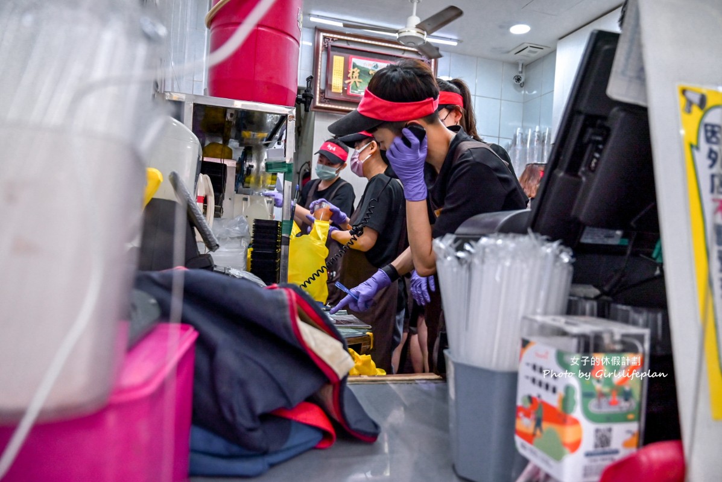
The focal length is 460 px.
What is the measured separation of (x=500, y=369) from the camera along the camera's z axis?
18.8 inches

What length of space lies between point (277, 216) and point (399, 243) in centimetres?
70

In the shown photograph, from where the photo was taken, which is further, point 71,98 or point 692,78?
point 692,78

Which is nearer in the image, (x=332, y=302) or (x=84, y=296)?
(x=84, y=296)

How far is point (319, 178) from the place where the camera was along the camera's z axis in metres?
3.57

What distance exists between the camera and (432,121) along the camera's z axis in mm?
1466

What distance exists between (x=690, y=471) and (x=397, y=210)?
2.05 meters

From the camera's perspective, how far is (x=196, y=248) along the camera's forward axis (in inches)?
41.4

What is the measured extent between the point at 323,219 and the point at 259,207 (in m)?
0.74

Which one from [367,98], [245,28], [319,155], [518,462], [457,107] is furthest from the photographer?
[319,155]

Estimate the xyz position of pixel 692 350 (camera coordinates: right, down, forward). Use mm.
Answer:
(303, 100, 418)

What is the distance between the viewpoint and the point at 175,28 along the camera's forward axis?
1.19m

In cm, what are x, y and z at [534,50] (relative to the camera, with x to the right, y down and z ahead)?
(184, -202, 485)

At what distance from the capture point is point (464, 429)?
505mm

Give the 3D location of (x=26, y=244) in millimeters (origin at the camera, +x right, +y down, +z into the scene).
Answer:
(-221, 2, 302)

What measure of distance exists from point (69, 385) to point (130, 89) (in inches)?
8.4

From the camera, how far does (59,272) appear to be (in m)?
0.31

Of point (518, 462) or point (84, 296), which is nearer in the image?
point (84, 296)

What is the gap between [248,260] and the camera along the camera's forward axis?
197 centimetres

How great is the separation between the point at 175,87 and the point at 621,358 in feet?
5.49

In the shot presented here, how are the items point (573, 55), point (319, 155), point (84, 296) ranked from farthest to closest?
point (573, 55), point (319, 155), point (84, 296)

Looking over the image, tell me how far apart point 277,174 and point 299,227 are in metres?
0.72

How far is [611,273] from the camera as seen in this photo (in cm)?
62
